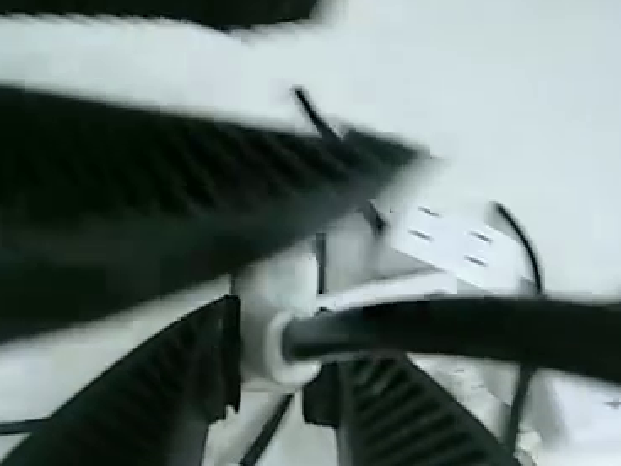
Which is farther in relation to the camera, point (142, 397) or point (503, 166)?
point (503, 166)

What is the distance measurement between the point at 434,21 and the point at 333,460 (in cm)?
22.7

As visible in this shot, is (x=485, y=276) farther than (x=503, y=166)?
No

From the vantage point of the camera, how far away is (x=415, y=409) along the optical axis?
0.102 meters

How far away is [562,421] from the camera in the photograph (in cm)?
26.2

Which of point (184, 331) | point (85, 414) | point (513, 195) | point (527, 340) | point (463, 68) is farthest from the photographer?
point (463, 68)

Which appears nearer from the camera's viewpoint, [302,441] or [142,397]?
[142,397]

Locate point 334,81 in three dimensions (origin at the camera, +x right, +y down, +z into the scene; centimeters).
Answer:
(1.1, -6.9, 34.8)

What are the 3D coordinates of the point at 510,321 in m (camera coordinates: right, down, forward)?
(0.017, 0.008, 0.068)

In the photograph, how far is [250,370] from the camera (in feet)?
0.412

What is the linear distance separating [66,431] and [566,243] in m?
0.247

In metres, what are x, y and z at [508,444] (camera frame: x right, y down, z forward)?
(0.063, 0.067, 0.251)

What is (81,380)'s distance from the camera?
0.255m

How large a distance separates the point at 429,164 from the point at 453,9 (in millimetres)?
106

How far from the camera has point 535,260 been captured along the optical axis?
297 mm

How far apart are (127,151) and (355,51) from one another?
28.9 centimetres

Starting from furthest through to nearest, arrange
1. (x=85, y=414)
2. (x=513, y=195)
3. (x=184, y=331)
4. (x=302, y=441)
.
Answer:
(x=513, y=195) → (x=302, y=441) → (x=184, y=331) → (x=85, y=414)

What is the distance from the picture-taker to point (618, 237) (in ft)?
1.011

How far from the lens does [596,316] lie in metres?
0.061

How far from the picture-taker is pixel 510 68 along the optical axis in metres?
0.361

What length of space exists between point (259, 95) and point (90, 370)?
147 millimetres

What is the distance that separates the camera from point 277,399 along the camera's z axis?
25.7 centimetres
